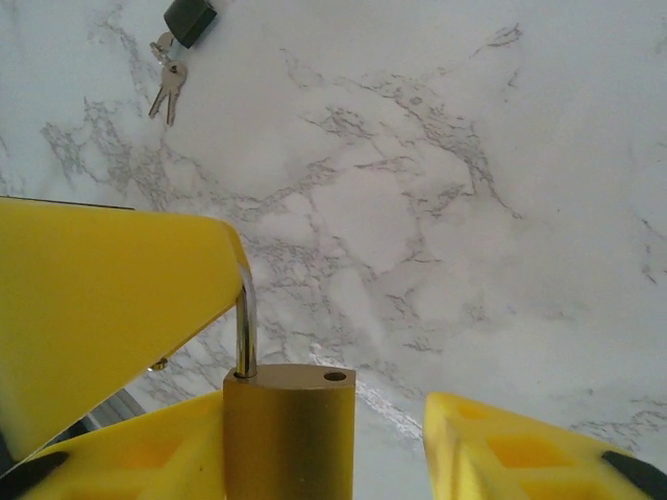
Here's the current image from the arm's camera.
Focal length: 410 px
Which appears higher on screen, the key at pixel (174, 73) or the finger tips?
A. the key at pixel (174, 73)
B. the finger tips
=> A.
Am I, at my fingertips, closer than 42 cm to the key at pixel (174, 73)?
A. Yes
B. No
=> A.
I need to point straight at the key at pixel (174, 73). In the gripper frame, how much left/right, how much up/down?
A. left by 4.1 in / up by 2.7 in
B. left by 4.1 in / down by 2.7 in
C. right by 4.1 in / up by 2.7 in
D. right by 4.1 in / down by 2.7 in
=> A.
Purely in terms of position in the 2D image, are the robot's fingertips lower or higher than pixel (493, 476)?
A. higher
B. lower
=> A.
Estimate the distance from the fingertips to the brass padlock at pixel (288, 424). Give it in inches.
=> 0.6 in.
